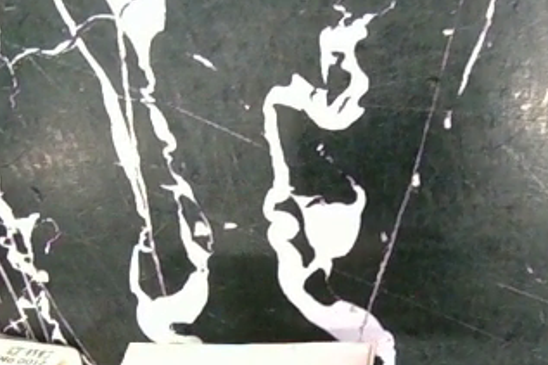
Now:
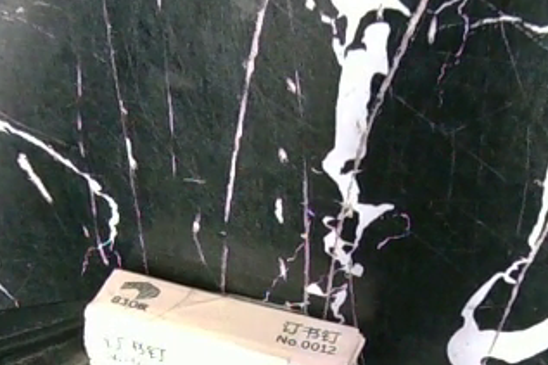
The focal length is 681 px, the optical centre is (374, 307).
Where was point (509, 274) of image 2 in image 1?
[143, 244]
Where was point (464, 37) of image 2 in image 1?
[12, 72]
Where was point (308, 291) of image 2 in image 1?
[20, 306]
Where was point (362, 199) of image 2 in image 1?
[16, 216]
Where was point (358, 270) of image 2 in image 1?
[44, 276]
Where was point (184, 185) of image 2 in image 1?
out of view
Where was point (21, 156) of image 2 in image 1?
out of view
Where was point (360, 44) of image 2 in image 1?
out of view
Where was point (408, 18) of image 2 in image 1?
out of view
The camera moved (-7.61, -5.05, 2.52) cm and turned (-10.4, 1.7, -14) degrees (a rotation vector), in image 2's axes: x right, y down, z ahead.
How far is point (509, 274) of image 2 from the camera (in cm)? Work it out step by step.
Same point in image 1: (143, 244)
Lens distortion: small
Without the rotation = (143, 244) rotated by (10.4, -1.7, 14) degrees = (149, 55)
Disparity in x = 149 - 509 = -360 px
Pixels from centre = 149 - 374 = -225 px
Depth = (focal length * move right - pixels from centre * move ahead) / disparity = (681 * (-7.61) - (-225) * 2.52) / (-360) = (-5182.41 - (-567)) / (-360) = -4615.41 / (-360) = 12.8 cm
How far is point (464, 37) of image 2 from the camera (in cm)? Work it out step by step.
Same point in image 1: (12, 72)
Lens distortion: small
Without the rotation = (12, 72) rotated by (10.4, -1.7, 14) degrees = (40, -178)
Disparity in x = 40 - 464 = -424 px
Pixels from centre = 40 - 374 = -334 px
Depth = (focal length * move right - pixels from centre * move ahead) / disparity = (681 * (-7.61) - (-334) * 2.52) / (-424) = (-5182.41 - (-841.68)) / (-424) = -4340.73 / (-424) = 10.2 cm
